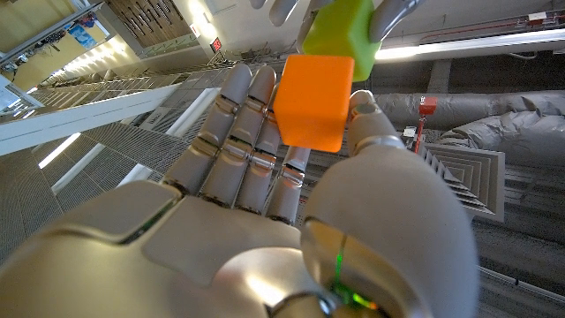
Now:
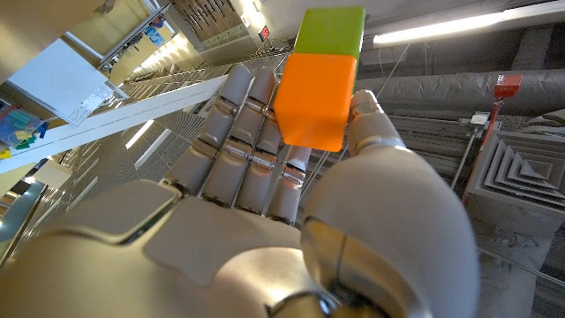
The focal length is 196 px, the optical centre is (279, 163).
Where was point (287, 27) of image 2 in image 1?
[240, 41]
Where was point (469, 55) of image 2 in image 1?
[396, 79]
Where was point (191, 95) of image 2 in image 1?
[130, 106]
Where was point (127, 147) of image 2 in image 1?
[41, 167]
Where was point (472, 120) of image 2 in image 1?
[404, 133]
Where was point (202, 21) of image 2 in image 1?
[145, 26]
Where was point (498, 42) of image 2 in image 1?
[416, 70]
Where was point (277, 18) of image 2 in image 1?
[229, 31]
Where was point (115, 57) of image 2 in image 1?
[22, 56]
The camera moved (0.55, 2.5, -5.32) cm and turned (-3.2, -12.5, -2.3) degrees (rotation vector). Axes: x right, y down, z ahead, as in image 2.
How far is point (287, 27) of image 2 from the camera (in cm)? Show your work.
In image 1: (240, 41)
Lens distortion: small, but non-square pixels can throw off triangulation
Depth by eye: about 477.4 cm
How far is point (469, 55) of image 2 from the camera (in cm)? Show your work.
In image 1: (396, 79)
Lens distortion: small, but non-square pixels can throw off triangulation
Depth by eye: about 284.2 cm
